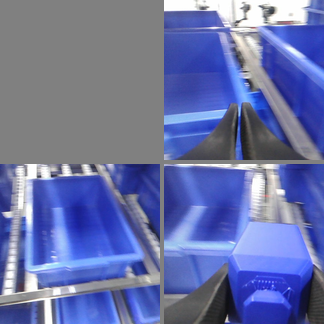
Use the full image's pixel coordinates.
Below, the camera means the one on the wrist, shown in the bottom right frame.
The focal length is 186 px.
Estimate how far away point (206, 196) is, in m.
0.77
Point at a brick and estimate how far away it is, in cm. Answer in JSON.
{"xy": [268, 244], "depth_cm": 11.5}
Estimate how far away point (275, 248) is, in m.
0.11
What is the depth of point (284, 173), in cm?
79.6
